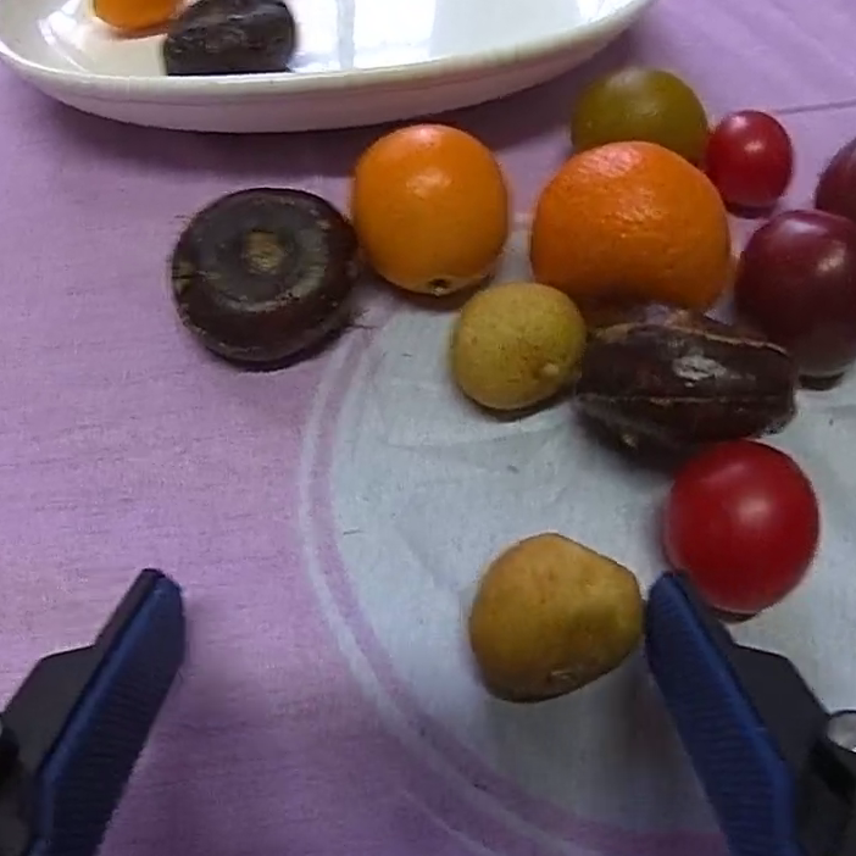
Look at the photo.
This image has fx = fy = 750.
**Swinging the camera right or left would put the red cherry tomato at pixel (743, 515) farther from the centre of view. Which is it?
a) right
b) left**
b

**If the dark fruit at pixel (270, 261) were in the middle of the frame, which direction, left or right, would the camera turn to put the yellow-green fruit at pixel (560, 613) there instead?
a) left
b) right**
b

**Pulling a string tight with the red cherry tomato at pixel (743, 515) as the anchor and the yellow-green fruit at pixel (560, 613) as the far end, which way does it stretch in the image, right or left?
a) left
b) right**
a

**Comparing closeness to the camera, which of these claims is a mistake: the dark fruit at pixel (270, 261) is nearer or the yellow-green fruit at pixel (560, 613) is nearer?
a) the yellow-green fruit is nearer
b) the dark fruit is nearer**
b

